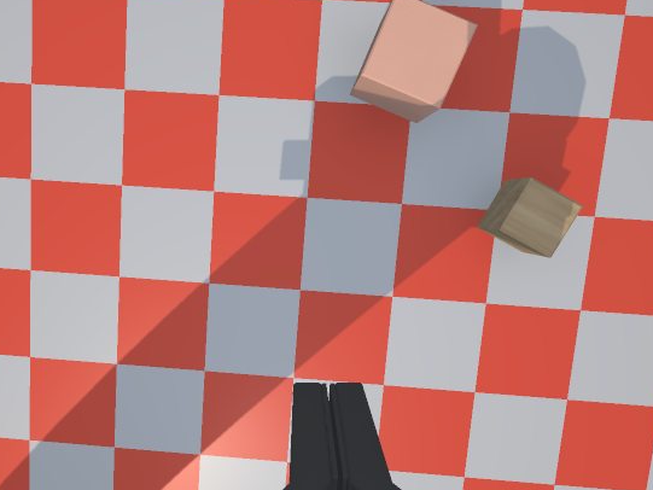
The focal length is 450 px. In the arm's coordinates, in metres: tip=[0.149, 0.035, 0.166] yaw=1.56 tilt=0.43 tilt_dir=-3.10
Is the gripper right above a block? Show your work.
Block: pixel (530, 216)
Going straight down, the gripper lands at: (308, 319)
Offset right in the image ≈ 0.097 m
Offset up in the image ≈ 0.053 m
Image right, in the arm's axes = (cos(yaw), sin(yaw)) = (cos(1.56), sin(1.56)) = (0.011, 1.000)
Image up, in the arm's axes = (-sin(yaw), cos(yaw)) = (-1.000, 0.011)
Move = offset right × image right + offset up × image up = 0.097 × (0.011, 1.000) + 0.053 × (-1.000, 0.011) = (-0.052, 0.098) m
New position = tip + move = (0.149, 0.035) + (-0.052, 0.098) = (0.097, 0.133) m
Length of the move = √((-0.052)² + 0.098²) = 0.111 m
Lined up (within 0.02 m)? 0.111 ≥ 0.02, so no
